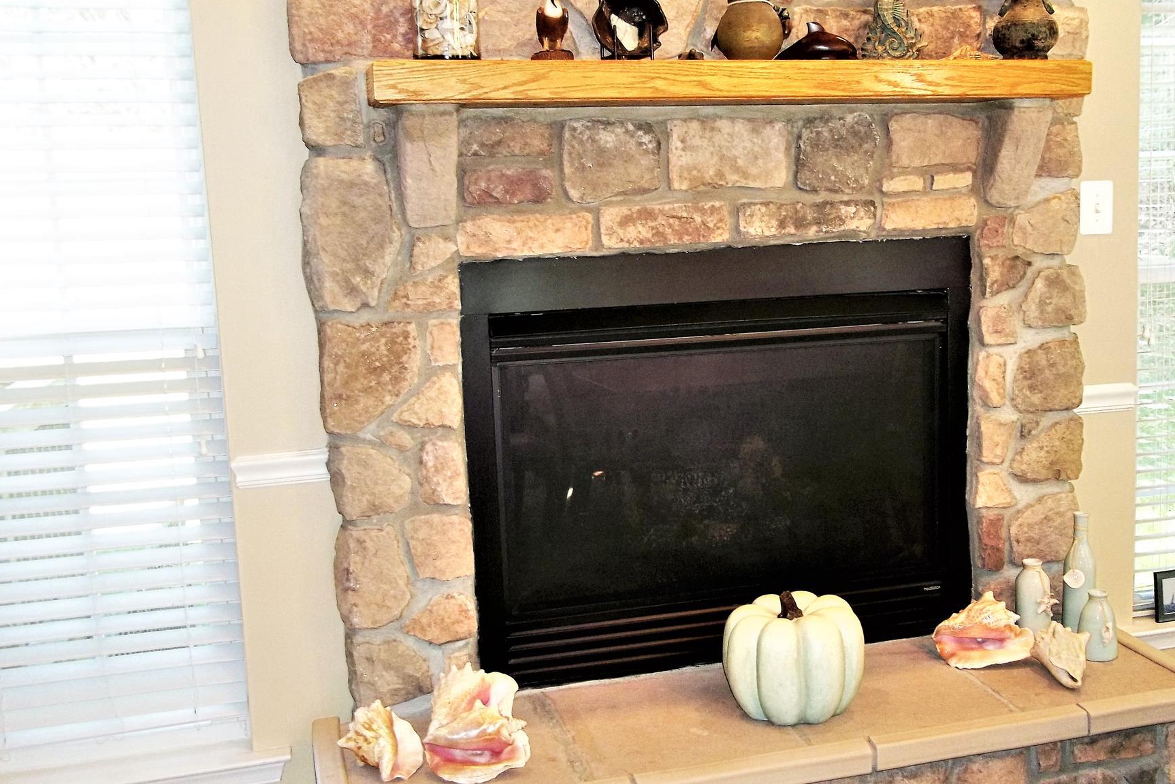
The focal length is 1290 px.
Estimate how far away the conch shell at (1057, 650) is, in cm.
266.7
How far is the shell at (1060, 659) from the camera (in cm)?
266.7
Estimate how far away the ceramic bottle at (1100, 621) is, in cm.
272.2
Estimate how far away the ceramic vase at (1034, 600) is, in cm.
288.0
